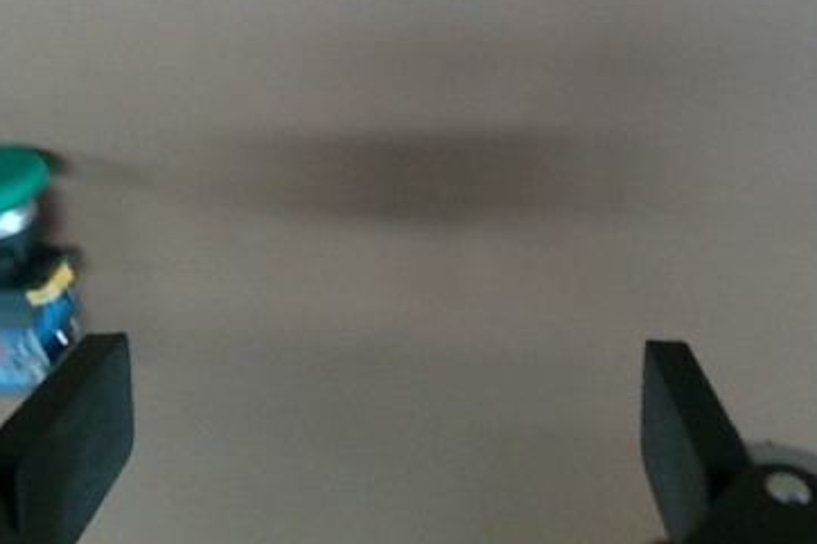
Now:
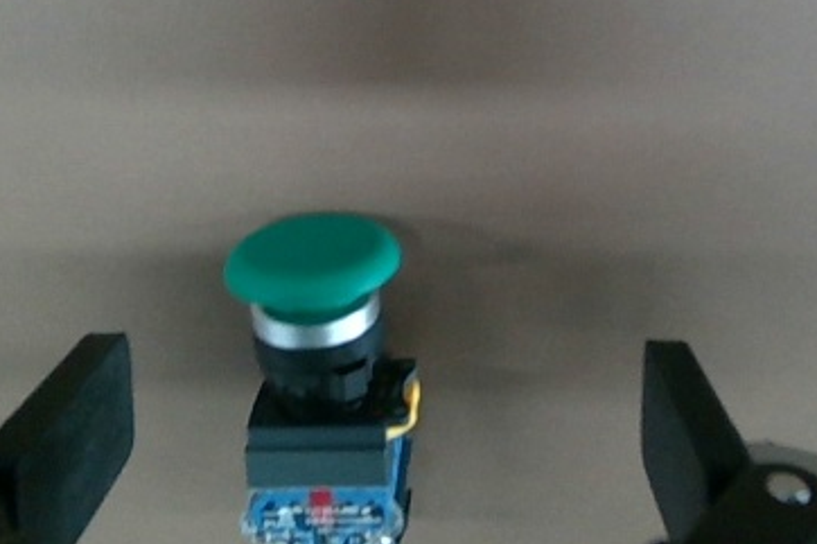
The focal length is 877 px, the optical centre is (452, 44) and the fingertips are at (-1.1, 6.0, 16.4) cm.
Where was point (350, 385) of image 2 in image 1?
[1, 264]
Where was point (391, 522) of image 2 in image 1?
[38, 357]
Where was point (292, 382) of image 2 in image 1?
out of view
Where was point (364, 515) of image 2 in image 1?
[19, 351]
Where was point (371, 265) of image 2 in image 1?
[17, 185]
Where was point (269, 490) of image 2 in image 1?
out of view
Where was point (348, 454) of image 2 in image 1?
[6, 309]
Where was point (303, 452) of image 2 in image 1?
out of view
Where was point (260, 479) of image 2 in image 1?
out of view
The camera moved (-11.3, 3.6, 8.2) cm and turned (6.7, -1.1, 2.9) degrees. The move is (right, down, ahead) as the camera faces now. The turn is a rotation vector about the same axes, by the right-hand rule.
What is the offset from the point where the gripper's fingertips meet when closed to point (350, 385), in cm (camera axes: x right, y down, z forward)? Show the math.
Match in image 1: (1, 264)
Lens distortion: small
With the camera's turn undone = (1, 264) rotated by (-6.7, 1.1, -2.9) degrees = (20, 397)
Parallax in x = 20 - 350 = -330 px
Pixels from centre = 20 - 452 = -432 px
Depth = (focal length * move right - pixels from centre * move ahead) / parallax = (877 * (-11.3) - (-432) * 8.2) / (-330) = (-9910.1 - (-3542.4)) / (-330) = -6367.7 / (-330) = 19.3 cm
Right of the camera = (x - centre x) * depth / focal length = (350 - 452) * 19.3 / 877 = -2.2 cm
Down from the camera = (y - centre y) * depth / focal length = (385 - 44) * 19.3 / 877 = 7.5 cm
Offset = (right, down, depth) - fingertips = (-2.2, 7.5, 19.3) - (-1.1, 6.0, 16.4) = (-1.1, 1.5, 2.9) cm
If I closed now, would that point be between the fingertips? no
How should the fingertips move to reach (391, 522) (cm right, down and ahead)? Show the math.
Match in image 1: (38, 357)
Lens distortion: small
With the camera's turn undone = (38, 357) rotated by (-6.7, 1.1, -2.9) degrees = (57, 496)
Parallax in x = 57 - 391 = -334 px
Pixels from centre = 57 - 452 = -395 px
Depth = (focal length * move right - pixels from centre * move ahead) / parallax = (877 * (-11.3) - (-395) * 8.2) / (-334) = (-9910.1 - (-3239)) / (-334) = -6671.1 / (-334) = 20.0 cm
Right of the camera = (x - centre x) * depth / focal length = (391 - 452) * 20.0 / 877 = -1.4 cm
Down from the camera = (y - centre y) * depth / focal length = (522 - 44) * 20.0 / 877 = 10.9 cm
Offset = (right, down, depth) - fingertips = (-1.4, 10.9, 20.0) - (-1.1, 6.0, 16.4) = (-0.3, 4.9, 3.6) cm
If I closed now, would that point be between the fingertips? no
